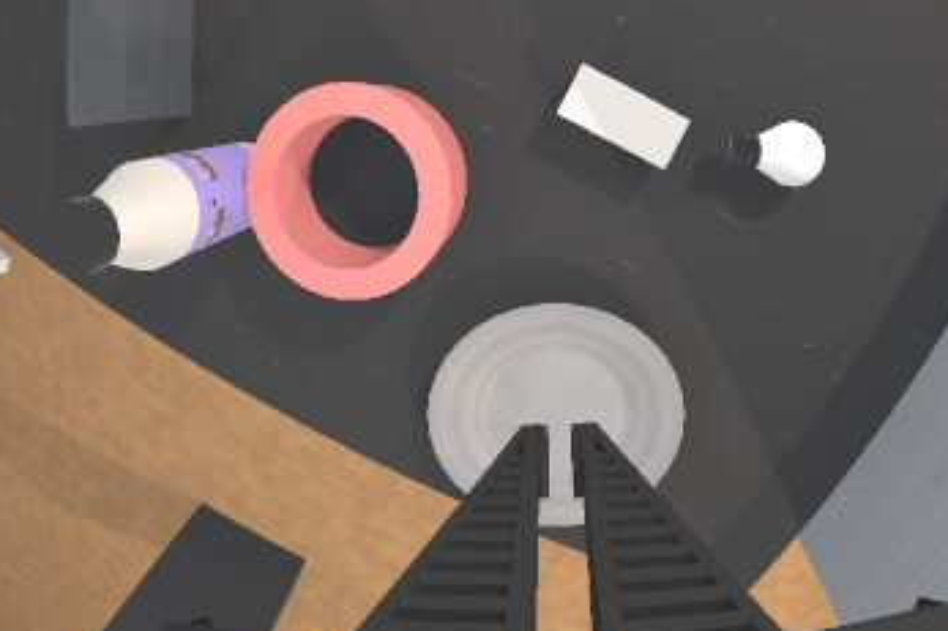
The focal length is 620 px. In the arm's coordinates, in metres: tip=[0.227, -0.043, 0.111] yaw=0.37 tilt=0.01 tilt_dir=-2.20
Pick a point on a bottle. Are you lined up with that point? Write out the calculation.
Bottle: at (154, 211)
Spot straight below the gripper: (558, 237)
Gap right in the picture ≈ -0.164 m
Gap up in the picture ≈ 0.043 m
Picture right, in the arm's axes = (cos(yaw), sin(yaw)) = (cos(0.37), sin(0.37)) = (0.932, 0.362)
Picture up, in the arm's axes = (-sin(yaw), cos(yaw)) = (-0.362, 0.932)
Move = gap right · picture right + gap up · picture up = -0.164 · (0.932, 0.362) + 0.043 · (-0.362, 0.932) = (-0.168, -0.019) m
Target = tip + move = (0.227, -0.043) + (-0.168, -0.019) = (0.059, -0.062) m
Distance to move = √((-0.168)² + (-0.019)²) = 0.169 m
Lined up (within 0.02 m)? 0.169 ≥ 0.02, so no
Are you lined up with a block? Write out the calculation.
Block: at (624, 116)
Spot straight below the gripper: (558, 237)
Gap right in the picture ≈ 0.035 m
Gap up in the picture ≈ 0.066 m
Picture right, in the arm's axes = (cos(yaw), sin(yaw)) = (cos(0.37), sin(0.37)) = (0.932, 0.362)
Picture up, in the arm's axes = (-sin(yaw), cos(yaw)) = (-0.362, 0.932)
Move = gap right · picture right + gap up · picture up = 0.035 · (0.932, 0.362) + 0.066 · (-0.362, 0.932) = (0.009, 0.074) m
Target = tip + move = (0.227, -0.043) + (0.009, 0.074) = (0.236, 0.031) m
Distance to move = √(0.009² + 0.074²) = 0.075 m
Lined up (within 0.02 m)? 0.075 ≥ 0.02, so no
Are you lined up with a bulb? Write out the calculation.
Bulb: at (779, 154)
Spot straight below the gripper: (558, 237)
Gap right in the picture ≈ 0.114 m
Gap up in the picture ≈ 0.048 m
Picture right, in the arm's axes = (cos(yaw), sin(yaw)) = (cos(0.37), sin(0.37)) = (0.932, 0.362)
Picture up, in the arm's axes = (-sin(yaw), cos(yaw)) = (-0.362, 0.932)
Move = gap right · picture right + gap up · picture up = 0.114 · (0.932, 0.362) + 0.048 · (-0.362, 0.932) = (0.089, 0.086) m
Target = tip + move = (0.227, -0.043) + (0.089, 0.086) = (0.316, 0.043) m
Distance to move = √(0.089² + 0.086²) = 0.124 m
Lined up (within 0.02 m)? 0.124 ≥ 0.02, so no
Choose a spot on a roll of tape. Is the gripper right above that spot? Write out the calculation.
Roll of tape: at (296, 208)
Spot straight below the gripper: (558, 237)
Gap right in the picture ≈ -0.139 m
Gap up in the picture ≈ 0.027 m
Picture right, in the arm's axes = (cos(yaw), sin(yaw)) = (cos(0.37), sin(0.37)) = (0.932, 0.362)
Picture up, in the arm's axes = (-sin(yaw), cos(yaw)) = (-0.362, 0.932)
Move = gap right · picture right + gap up · picture up = -0.139 · (0.932, 0.362) + 0.027 · (-0.362, 0.932) = (-0.139, -0.025) m
Target = tip + move = (0.227, -0.043) + (-0.139, -0.025) = (0.088, -0.068) m
Distance to move = √((-0.139)² + (-0.025)²) = 0.141 m
Lined up (within 0.02 m)? 0.141 ≥ 0.02, so no
